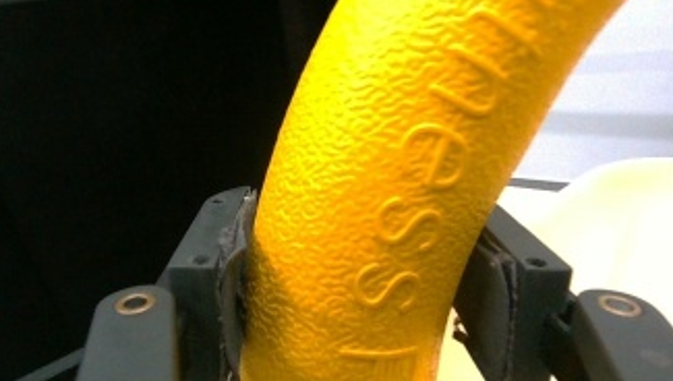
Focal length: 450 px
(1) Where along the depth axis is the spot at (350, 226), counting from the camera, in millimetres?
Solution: 69 millimetres
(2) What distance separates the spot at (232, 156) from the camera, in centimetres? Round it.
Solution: 131 centimetres
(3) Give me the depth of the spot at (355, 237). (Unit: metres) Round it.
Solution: 0.07 metres
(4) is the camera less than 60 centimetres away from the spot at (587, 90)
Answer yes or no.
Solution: no
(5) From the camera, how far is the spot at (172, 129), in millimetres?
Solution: 1162 millimetres
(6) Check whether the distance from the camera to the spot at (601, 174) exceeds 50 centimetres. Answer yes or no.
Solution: no
